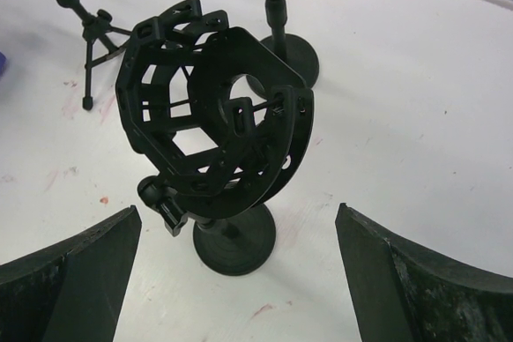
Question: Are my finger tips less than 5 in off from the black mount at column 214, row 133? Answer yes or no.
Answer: yes

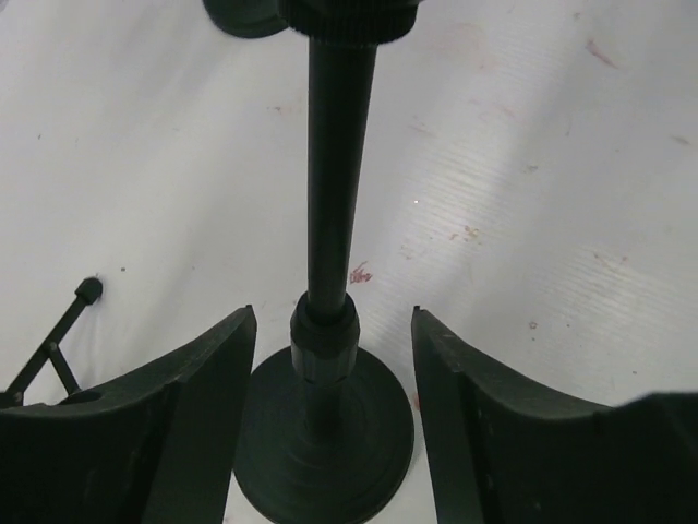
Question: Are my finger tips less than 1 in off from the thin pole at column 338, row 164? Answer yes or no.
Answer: no

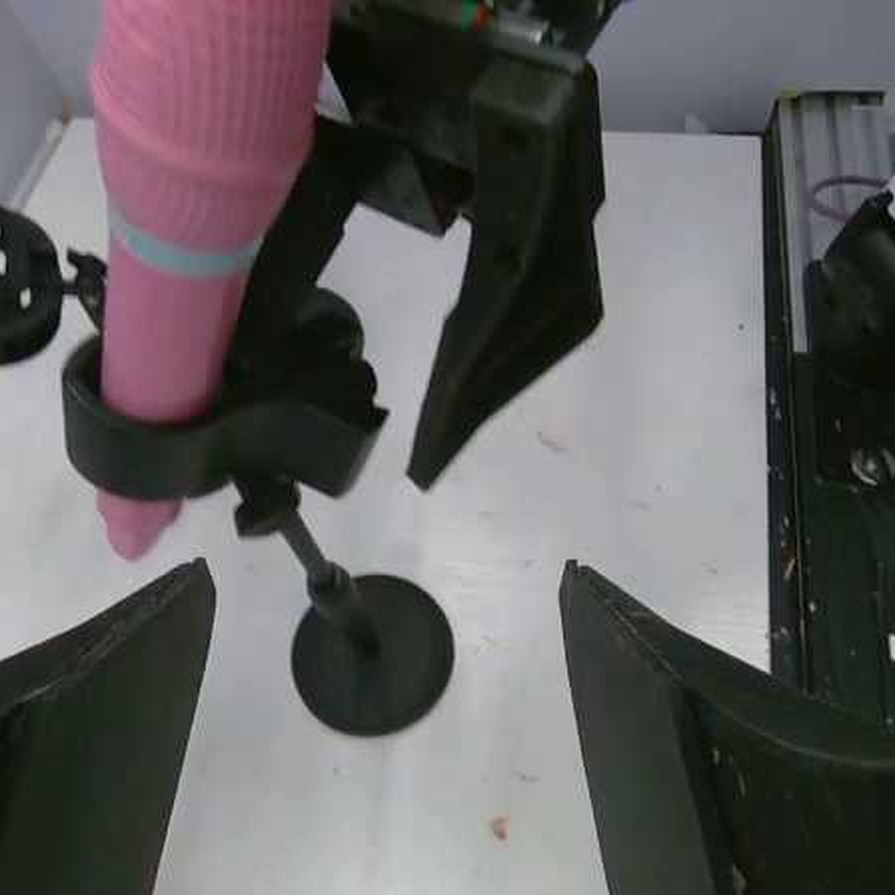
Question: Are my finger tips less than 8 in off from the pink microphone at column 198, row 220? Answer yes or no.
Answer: yes

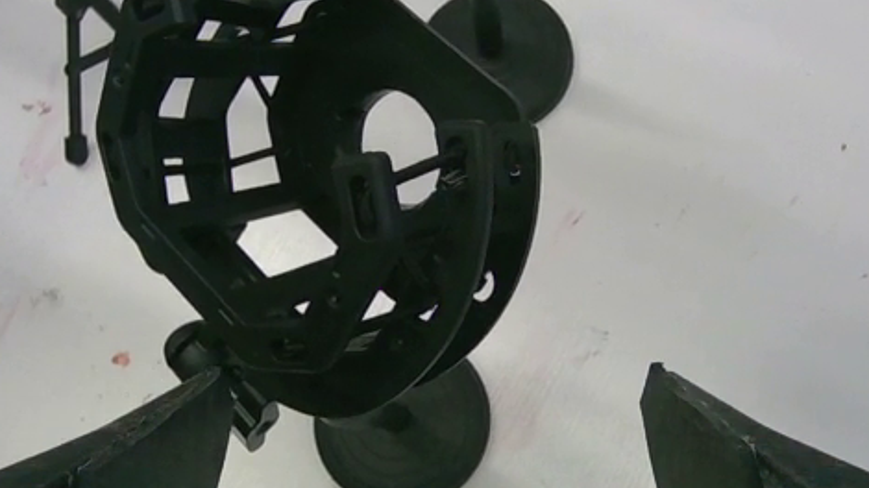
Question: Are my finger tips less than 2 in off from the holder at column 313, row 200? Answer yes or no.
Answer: no

